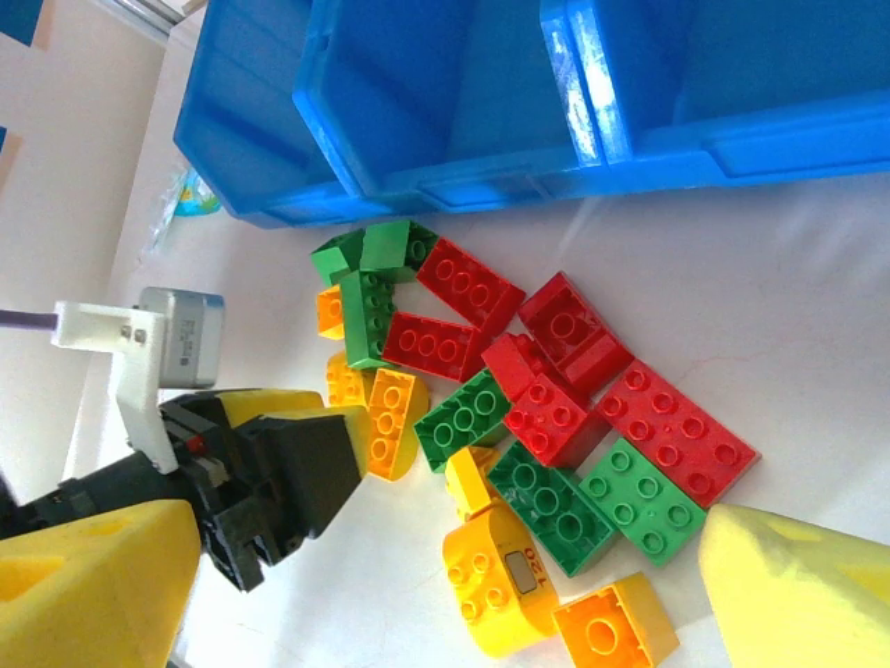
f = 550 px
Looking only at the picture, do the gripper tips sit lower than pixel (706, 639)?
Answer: No.
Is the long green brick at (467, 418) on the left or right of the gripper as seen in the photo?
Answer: That's right.
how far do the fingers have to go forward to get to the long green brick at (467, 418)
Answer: Around 7.3 in forward.
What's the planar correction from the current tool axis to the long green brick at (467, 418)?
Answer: Shift 0.4 in right and 4.2 in down.
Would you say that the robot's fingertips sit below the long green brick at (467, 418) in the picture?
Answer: Yes.
